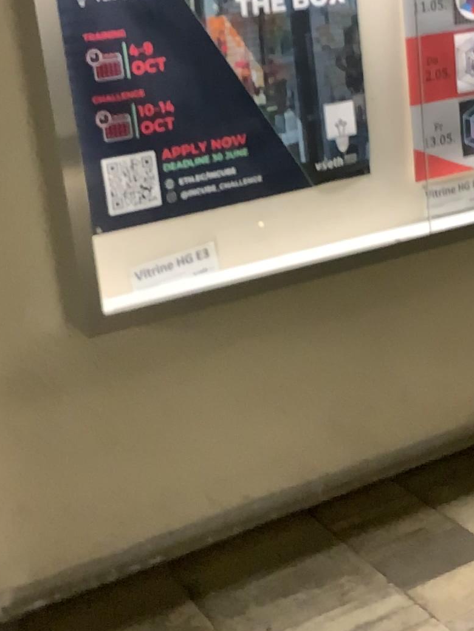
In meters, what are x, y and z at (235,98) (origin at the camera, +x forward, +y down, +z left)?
(2.52, -0.57, 0.00)

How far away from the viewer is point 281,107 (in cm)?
259

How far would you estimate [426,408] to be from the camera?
123 inches

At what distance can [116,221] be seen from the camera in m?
2.47

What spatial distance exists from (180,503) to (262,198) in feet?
2.90

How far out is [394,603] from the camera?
249cm

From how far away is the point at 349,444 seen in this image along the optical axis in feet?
9.89

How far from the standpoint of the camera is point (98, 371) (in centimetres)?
259

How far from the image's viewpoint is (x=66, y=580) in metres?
2.69

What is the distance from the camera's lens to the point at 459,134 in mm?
2867

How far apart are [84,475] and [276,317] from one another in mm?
676

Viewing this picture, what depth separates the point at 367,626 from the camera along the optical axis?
2421mm

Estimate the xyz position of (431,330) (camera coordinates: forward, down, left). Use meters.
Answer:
(3.06, 0.05, -0.61)

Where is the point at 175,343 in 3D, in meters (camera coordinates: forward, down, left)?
(2.67, 0.08, 0.16)

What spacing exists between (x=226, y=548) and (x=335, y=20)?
149 centimetres
